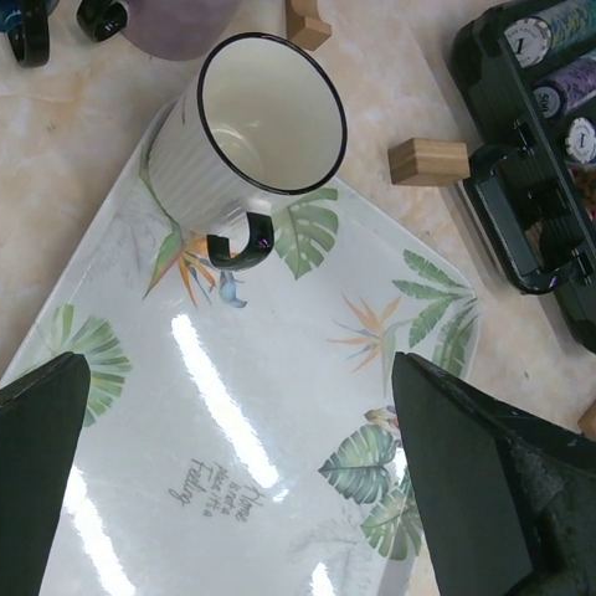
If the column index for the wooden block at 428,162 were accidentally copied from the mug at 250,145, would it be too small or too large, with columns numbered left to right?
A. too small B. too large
A
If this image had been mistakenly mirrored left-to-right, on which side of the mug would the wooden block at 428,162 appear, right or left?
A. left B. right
A
